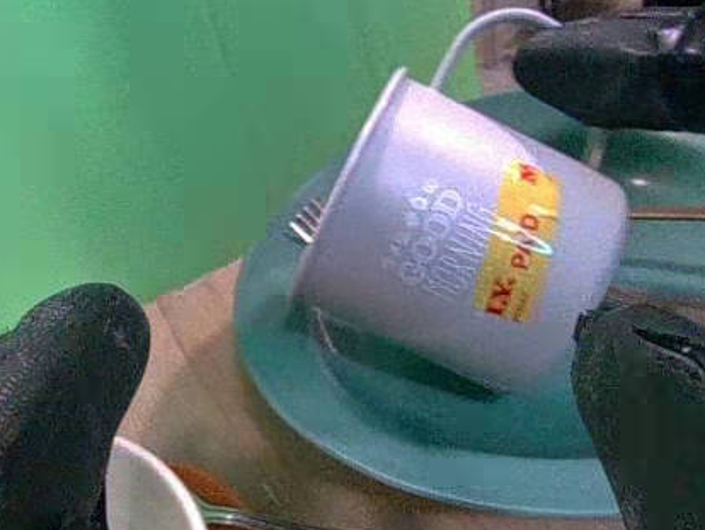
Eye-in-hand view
Checking: how far is pixel (x=4, y=462) from my camera right now, in mm? Leave out the unit.
Answer: 60
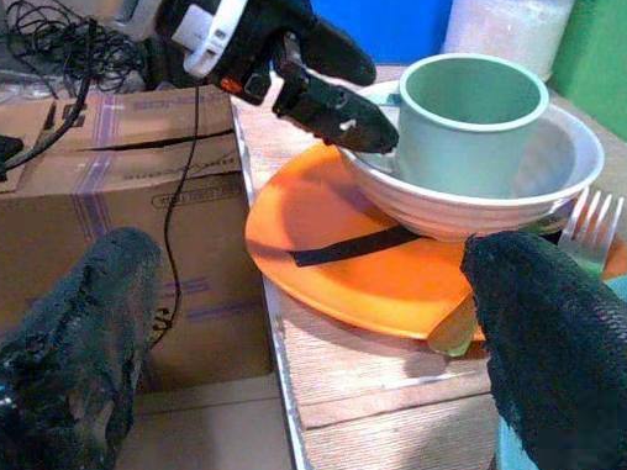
Checking: how far is pixel (x=491, y=105) from my camera right now, in mm? Leave out the unit.
Answer: 313
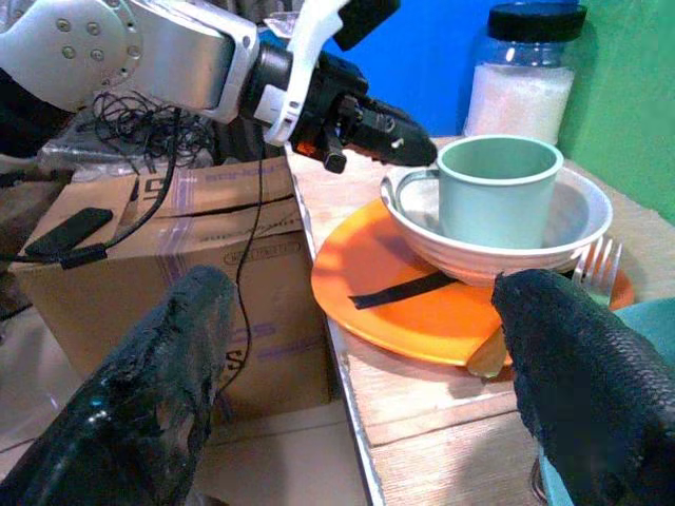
Checking: how far is pixel (x=550, y=443) from my camera right now, in mm? Leave out the unit.
Answer: 79
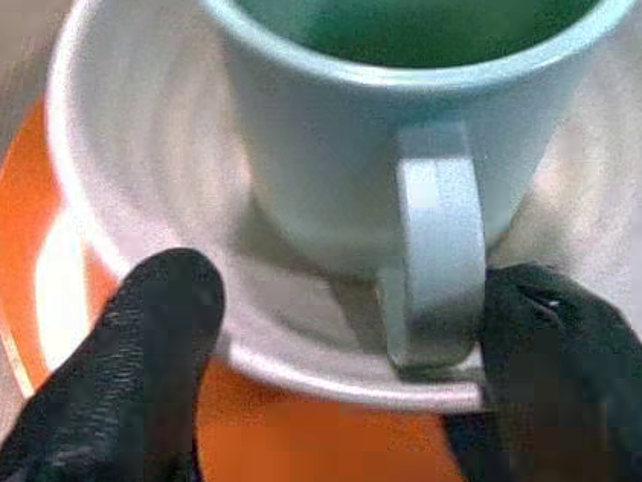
Checking: how far is pixel (x=427, y=458) from my camera right now, in mm? Leave out the unit.
Answer: 162
